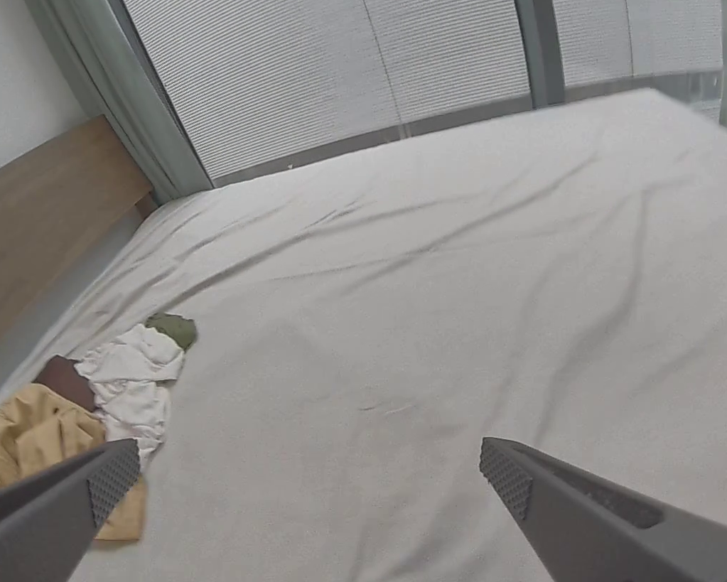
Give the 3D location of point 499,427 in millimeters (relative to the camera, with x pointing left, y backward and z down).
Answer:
(-152, -392, 150)

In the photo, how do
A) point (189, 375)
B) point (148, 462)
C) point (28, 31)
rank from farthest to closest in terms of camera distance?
point (28, 31)
point (189, 375)
point (148, 462)

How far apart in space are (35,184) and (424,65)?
1.393 m

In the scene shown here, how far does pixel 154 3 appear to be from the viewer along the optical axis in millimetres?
1008

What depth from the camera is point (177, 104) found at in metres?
1.276

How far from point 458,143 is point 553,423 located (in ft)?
2.797

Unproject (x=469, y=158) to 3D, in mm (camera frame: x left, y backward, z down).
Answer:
(-282, -917, -339)

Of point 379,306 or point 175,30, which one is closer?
point 379,306

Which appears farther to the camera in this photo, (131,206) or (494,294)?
(131,206)

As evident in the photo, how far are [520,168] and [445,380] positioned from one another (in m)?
0.577

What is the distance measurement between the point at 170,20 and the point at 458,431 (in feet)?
5.183

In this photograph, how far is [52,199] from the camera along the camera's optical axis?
0.938m

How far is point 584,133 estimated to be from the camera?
85.0 centimetres

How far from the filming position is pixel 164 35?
109.3 cm

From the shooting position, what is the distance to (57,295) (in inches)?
38.09

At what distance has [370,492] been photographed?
14.92 inches

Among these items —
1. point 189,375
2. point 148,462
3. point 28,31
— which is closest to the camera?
point 148,462

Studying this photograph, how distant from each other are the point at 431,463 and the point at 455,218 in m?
0.482

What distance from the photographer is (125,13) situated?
101.6 cm

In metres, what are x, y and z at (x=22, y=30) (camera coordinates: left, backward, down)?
(1.269, -0.812, -0.984)

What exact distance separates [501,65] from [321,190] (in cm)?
79.0

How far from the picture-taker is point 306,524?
0.367 metres

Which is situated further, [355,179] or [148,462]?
[355,179]
